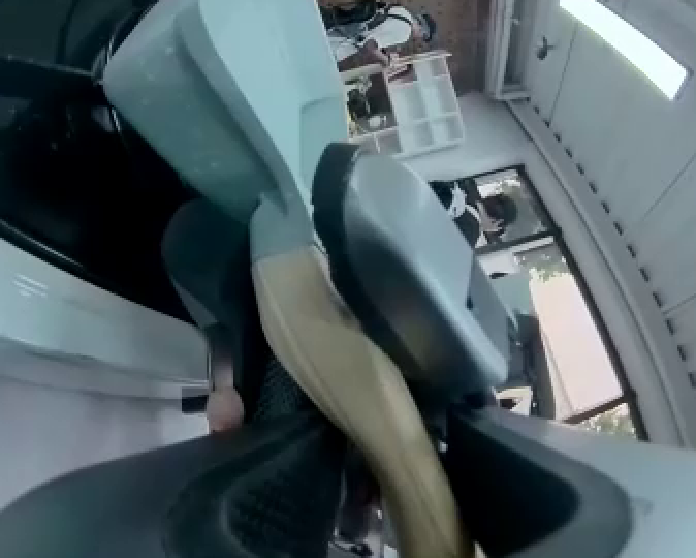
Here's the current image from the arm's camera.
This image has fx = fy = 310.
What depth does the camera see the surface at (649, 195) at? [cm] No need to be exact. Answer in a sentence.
The depth of the surface at (649, 195) is 168 centimetres.
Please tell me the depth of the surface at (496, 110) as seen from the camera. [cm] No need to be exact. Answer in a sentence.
From the lens, the surface at (496, 110) is about 320 centimetres away.
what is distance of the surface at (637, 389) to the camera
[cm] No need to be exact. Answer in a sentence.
From the lens, the surface at (637, 389) is about 195 centimetres away.
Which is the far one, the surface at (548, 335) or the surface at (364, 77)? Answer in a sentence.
Measured from the camera, the farther of the surface at (548, 335) and the surface at (364, 77) is the surface at (364, 77).
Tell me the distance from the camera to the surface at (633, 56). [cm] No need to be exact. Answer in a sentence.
The camera is separated from the surface at (633, 56) by 109 centimetres.
